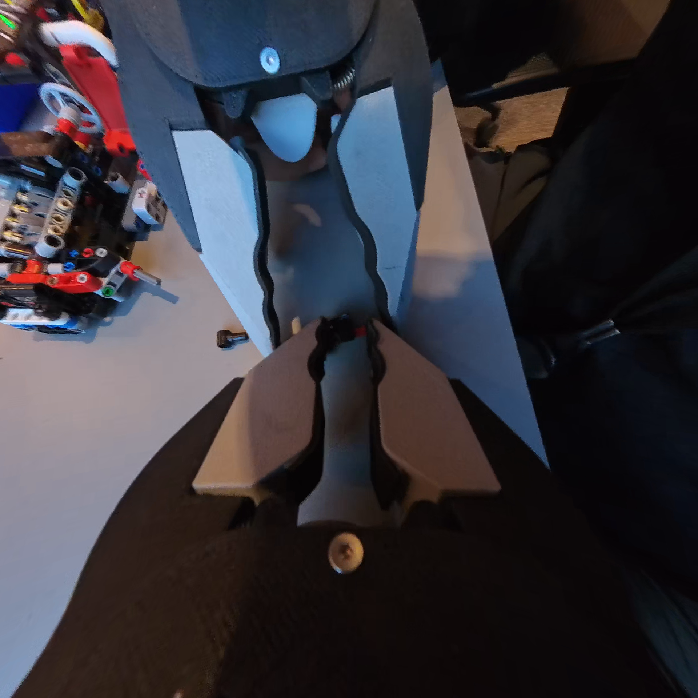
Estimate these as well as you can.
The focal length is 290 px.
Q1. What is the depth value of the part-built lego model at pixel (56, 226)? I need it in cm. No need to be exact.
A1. 15

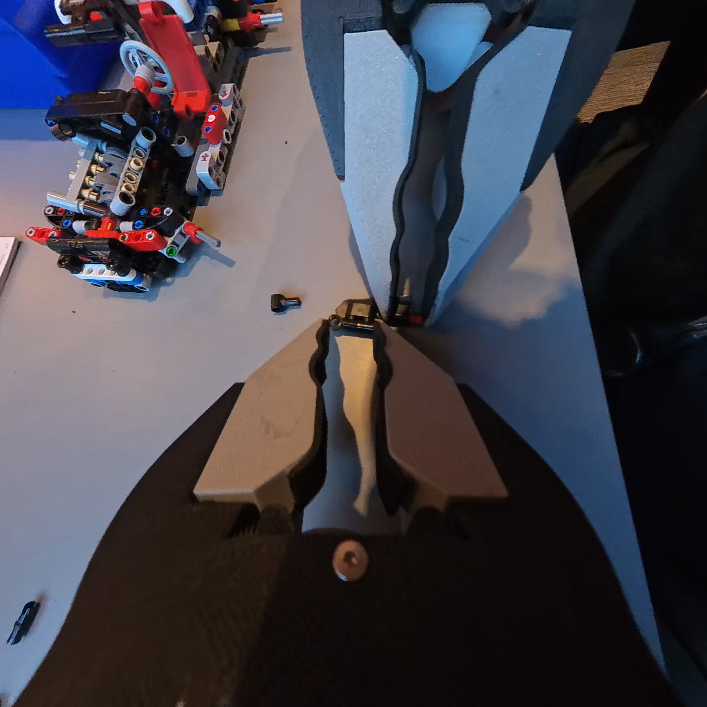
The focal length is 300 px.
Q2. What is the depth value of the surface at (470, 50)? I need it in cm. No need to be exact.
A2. 11

